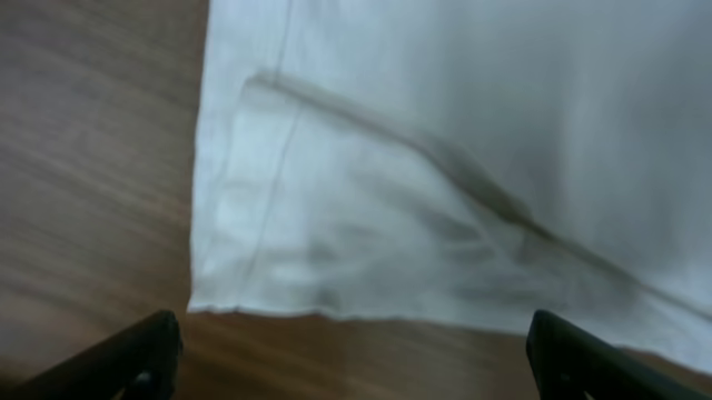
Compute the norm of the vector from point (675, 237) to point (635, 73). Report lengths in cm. 11 cm
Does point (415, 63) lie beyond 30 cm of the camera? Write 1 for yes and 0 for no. 0
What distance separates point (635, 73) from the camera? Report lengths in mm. 164 mm
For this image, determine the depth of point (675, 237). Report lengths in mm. 214 mm
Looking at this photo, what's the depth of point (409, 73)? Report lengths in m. 0.16 m
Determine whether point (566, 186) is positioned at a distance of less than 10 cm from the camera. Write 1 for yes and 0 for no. 0
